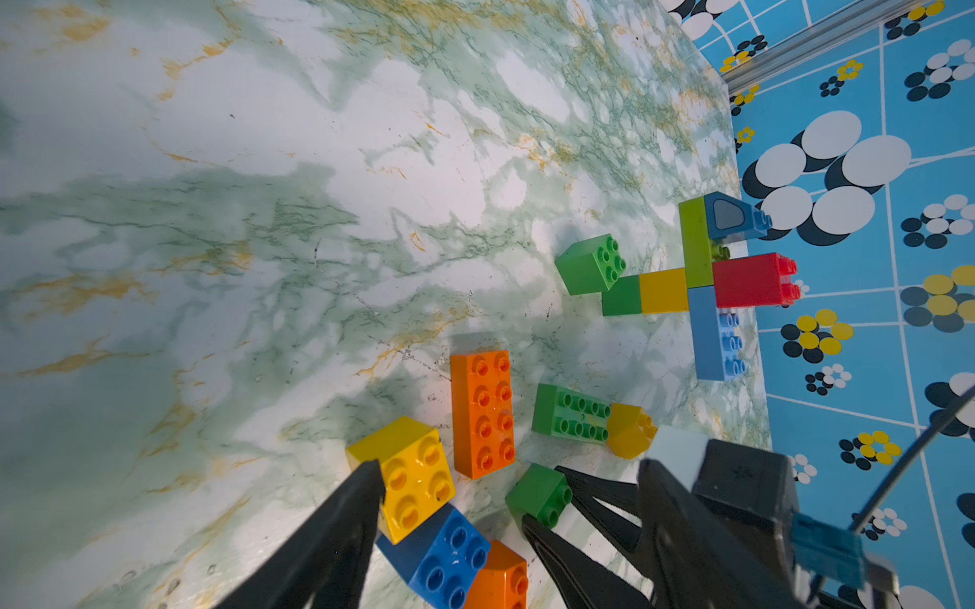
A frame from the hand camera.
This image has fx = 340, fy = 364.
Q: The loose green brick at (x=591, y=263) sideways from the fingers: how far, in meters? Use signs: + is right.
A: 0.067
